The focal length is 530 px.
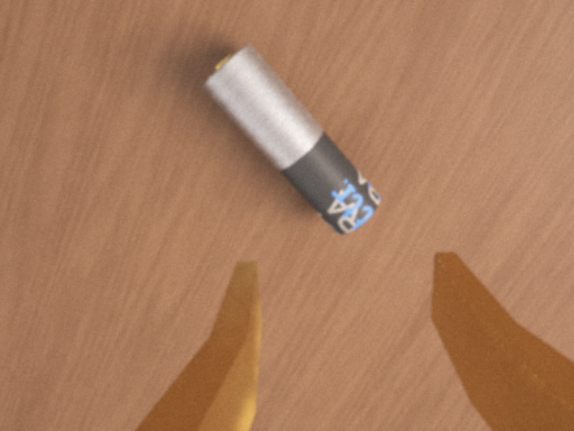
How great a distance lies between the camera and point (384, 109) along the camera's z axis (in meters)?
0.188

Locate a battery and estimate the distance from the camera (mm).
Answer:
[291, 140], 171 mm

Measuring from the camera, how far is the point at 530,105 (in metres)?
0.186

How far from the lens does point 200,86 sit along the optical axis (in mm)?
186

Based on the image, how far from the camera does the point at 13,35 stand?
0.182m

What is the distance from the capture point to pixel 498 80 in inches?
7.20
